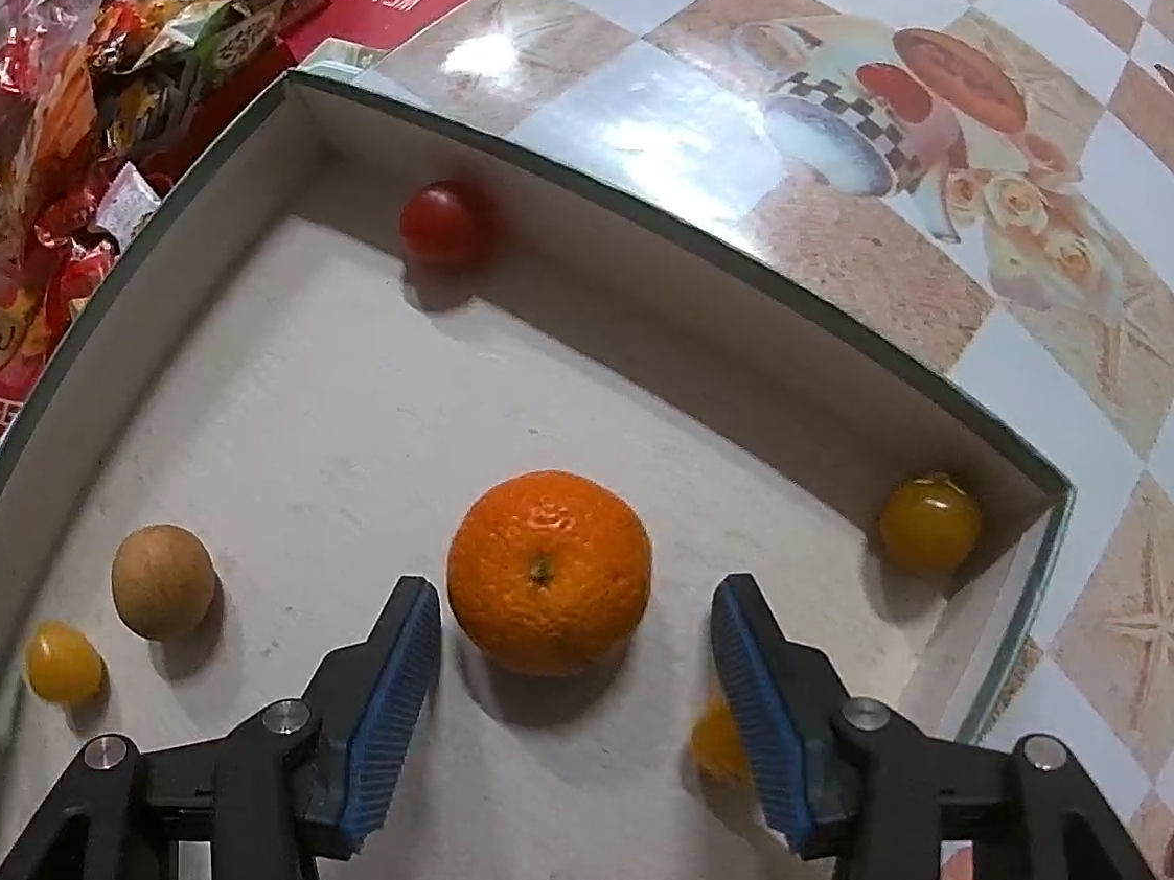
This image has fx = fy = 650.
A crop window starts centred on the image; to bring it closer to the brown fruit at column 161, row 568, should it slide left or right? left
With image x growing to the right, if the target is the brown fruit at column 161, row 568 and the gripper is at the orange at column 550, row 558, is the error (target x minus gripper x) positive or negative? negative
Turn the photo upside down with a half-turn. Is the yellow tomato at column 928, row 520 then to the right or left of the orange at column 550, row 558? left
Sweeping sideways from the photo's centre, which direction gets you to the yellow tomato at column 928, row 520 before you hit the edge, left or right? right
